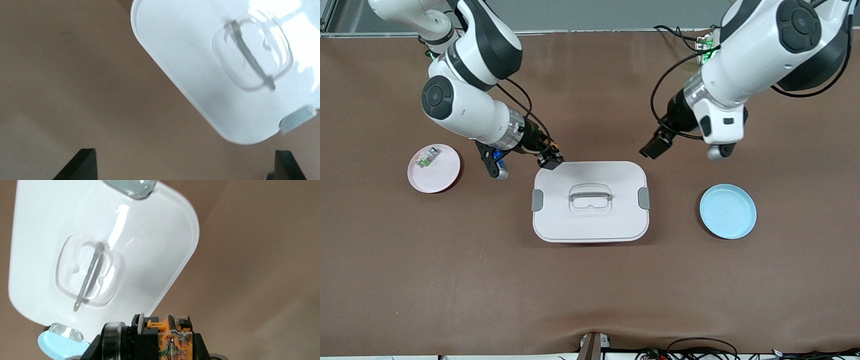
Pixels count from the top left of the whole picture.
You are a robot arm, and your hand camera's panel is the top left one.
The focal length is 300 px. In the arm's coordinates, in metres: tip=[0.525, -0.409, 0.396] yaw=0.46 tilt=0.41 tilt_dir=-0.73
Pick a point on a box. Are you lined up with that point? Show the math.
Box: pixel (179, 41)
Where the gripper would land: (164, 15)
Gap right in the picture ≈ 0.018 m
Gap up in the picture ≈ -0.039 m
Picture right, in the arm's axes = (cos(yaw), sin(yaw)) = (cos(0.46), sin(0.46)) = (0.896, 0.444)
Picture up, in the arm's axes = (-sin(yaw), cos(yaw)) = (-0.444, 0.896)
Move = gap right · picture right + gap up · picture up = 0.018 · (0.896, 0.444) + (-0.039) · (-0.444, 0.896) = (0.033, -0.027) m
Goal = tip + move = (0.525, -0.409) + (0.033, -0.027) = (0.558, -0.436) m
Length of the move = √(0.033² + (-0.027)²) = 0.043 m
Lined up (within 0.02 m)? 0.043 ≥ 0.02, so no
